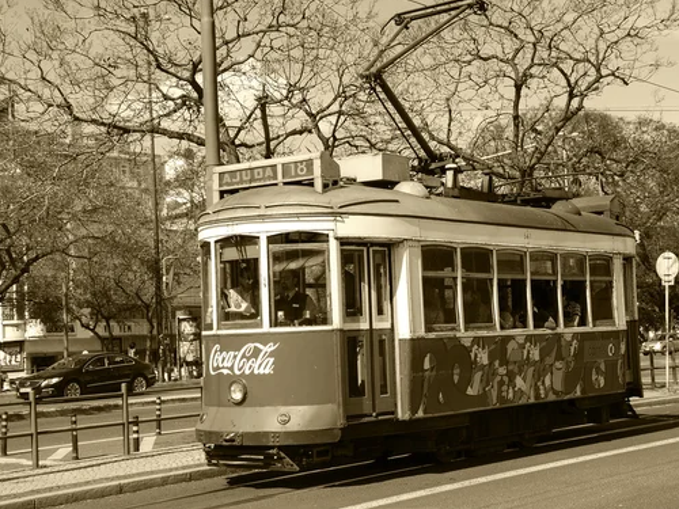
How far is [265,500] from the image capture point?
10.8 m

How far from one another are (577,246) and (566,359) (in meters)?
1.54

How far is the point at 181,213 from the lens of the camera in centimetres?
5254

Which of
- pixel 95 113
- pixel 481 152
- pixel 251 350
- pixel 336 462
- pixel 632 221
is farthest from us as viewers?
pixel 632 221

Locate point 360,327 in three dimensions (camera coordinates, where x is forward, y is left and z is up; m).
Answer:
(11.82, -0.22, -0.76)

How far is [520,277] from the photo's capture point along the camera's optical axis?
45.5 ft

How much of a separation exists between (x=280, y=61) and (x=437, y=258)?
24.0ft

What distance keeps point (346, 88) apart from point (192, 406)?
12489 mm

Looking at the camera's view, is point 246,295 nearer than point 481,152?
Yes

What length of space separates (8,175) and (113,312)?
1237 inches

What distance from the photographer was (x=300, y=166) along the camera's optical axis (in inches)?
488

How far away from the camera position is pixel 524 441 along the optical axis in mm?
14217

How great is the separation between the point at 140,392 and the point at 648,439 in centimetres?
2432

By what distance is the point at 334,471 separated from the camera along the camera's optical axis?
12829 millimetres

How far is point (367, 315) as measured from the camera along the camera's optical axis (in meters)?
11.9

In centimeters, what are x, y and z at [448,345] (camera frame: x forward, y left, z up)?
(1259, -120, -100)

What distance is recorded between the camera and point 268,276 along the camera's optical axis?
11.7m

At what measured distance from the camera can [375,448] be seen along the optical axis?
12.1 m

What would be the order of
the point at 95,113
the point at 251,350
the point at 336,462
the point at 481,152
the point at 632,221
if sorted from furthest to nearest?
the point at 632,221, the point at 481,152, the point at 95,113, the point at 336,462, the point at 251,350

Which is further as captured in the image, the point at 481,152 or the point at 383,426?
the point at 481,152

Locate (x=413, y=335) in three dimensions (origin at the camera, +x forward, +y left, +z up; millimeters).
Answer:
(12097, -781, -860)

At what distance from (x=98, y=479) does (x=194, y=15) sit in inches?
336

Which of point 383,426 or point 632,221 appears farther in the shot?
point 632,221
